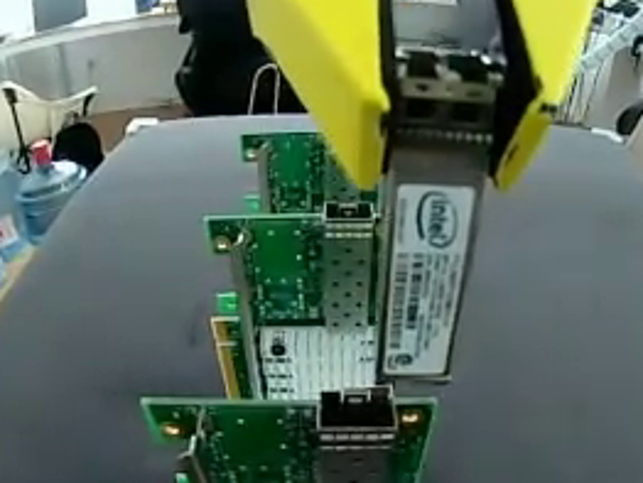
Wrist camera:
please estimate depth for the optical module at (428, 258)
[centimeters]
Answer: The camera is 7.6 cm from the optical module at (428, 258).
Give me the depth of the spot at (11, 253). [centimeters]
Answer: The camera is 173.4 cm from the spot at (11, 253).
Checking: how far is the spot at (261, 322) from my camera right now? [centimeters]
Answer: Depth: 19.1 cm.
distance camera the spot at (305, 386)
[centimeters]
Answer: About 20.2 cm from the camera.
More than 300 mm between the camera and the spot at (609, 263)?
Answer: Yes.
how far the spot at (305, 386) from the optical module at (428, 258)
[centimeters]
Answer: The distance is about 13.9 cm.
